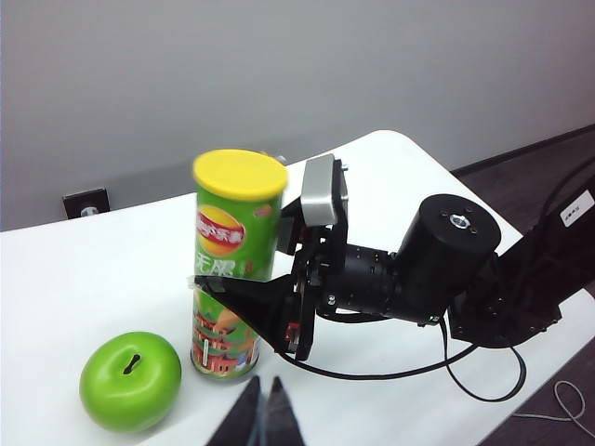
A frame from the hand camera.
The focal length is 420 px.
[request] i need the depth for the surface at (392,181)
[inches]
[reply] 27.1 inches
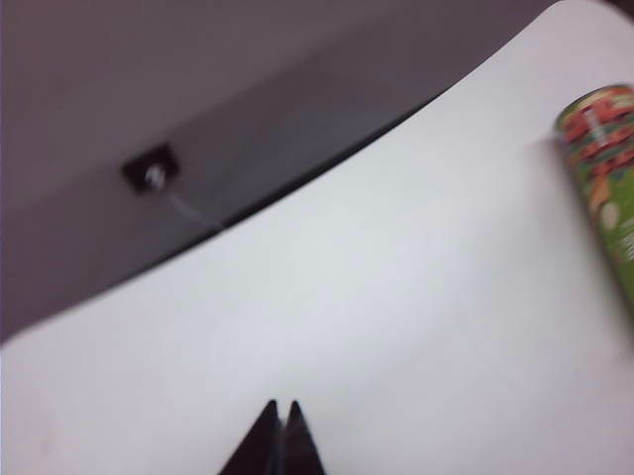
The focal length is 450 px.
[request] i need the depth for the surface at (226,46)
[inches]
[reply] 27.1 inches
